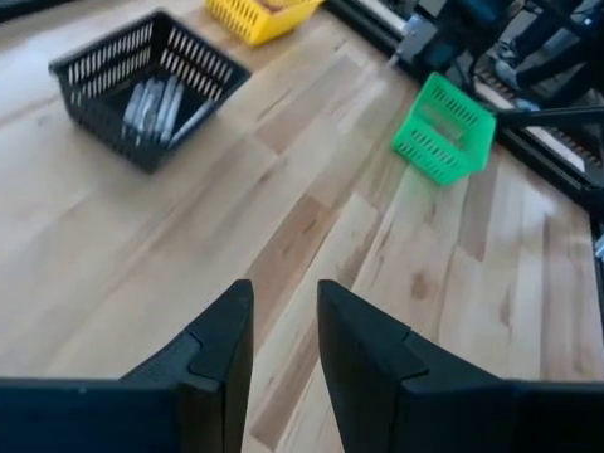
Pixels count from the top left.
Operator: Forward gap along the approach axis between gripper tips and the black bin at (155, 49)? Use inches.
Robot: 13.9 inches.
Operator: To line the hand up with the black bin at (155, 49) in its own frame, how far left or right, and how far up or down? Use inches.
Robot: Left 4.3 inches / up 3.4 inches.
